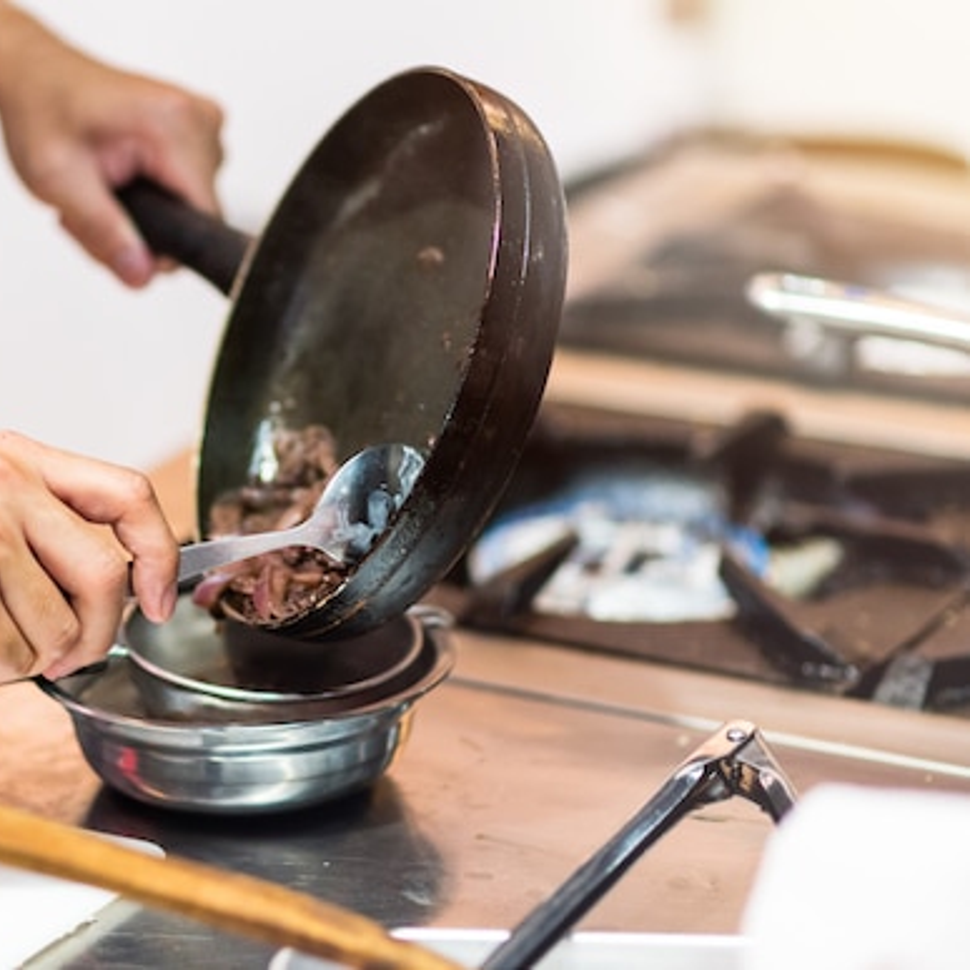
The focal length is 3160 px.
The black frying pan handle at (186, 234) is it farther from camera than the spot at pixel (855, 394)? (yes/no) No.
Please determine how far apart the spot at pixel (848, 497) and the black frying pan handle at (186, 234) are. 36.6 centimeters.
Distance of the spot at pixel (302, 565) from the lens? 121.5 centimeters.
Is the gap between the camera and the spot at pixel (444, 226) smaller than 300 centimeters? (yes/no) Yes.
